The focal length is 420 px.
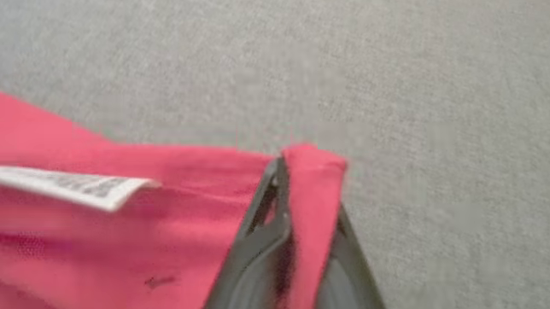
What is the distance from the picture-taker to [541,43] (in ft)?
0.86

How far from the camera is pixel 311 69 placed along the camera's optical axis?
208 mm

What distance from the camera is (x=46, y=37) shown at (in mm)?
197

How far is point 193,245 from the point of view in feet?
0.42

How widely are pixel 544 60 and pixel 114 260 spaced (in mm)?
263

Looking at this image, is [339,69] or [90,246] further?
[339,69]

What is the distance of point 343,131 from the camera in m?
0.19

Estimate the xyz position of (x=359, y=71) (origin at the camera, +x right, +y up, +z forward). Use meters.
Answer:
(0.044, 0.043, 0.213)

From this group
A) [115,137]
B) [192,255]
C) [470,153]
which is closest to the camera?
[192,255]

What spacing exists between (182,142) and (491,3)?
0.25 meters

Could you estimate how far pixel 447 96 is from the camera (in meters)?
0.21

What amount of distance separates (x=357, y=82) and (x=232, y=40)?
0.07 meters

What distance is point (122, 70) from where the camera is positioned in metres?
0.19

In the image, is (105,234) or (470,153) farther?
(470,153)

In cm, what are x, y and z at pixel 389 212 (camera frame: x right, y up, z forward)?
(4.6, -2.3, 16.8)

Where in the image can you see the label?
(60,185)

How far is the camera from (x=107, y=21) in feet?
0.69

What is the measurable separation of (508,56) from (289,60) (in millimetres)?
138
